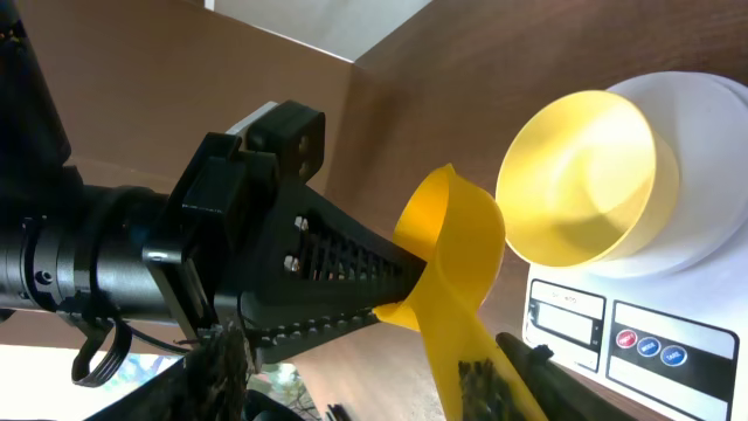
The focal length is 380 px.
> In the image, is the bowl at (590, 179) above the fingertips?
Yep.
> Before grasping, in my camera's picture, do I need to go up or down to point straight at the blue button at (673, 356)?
Down, in the camera frame.
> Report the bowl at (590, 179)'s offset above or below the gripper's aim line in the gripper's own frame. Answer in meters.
For the arm to point straight at the bowl at (590, 179), its up/down shift in the end effector's frame is 0.024 meters down.
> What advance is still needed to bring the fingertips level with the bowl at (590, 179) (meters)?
0.192 meters or so.
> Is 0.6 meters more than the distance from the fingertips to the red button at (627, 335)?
yep
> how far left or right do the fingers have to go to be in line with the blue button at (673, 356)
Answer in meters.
I'd say 0.184 meters to the right.
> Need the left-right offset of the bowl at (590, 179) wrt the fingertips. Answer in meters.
Maybe 0.161 meters to the right.
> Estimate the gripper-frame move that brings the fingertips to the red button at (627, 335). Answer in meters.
Shift 0.173 meters to the right, 0.112 meters down and 0.127 meters forward.
